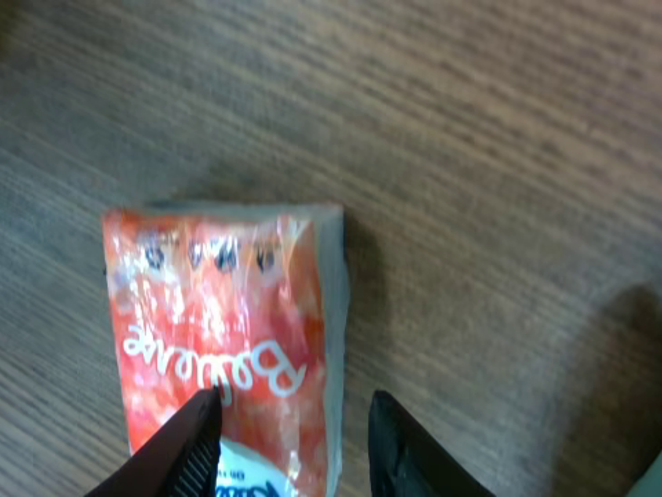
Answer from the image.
Q: Not the pixel distance, the real one: how far is the spot at (46, 177) from the spot at (399, 106) (centimetres)? Number only.
A: 10.3
Q: Please tell me the depth of the spot at (531, 158) as seen from the camera. (Unit: centimetres) Number only.
A: 10.0
Q: How far into the scene is the spot at (399, 106), counting from the camera (centimetres)? Number only.
A: 10.3
Q: Looking at this photo, what's the depth of the spot at (149, 116) (centimetres)? Number only.
A: 11.5
Q: Depth estimate for the spot at (46, 177), please. (Unit: centimetres) Number only.
A: 12.5
Q: Which is further off, the spot at (357, 447) or the spot at (429, 78)?
A: spot at (357, 447)
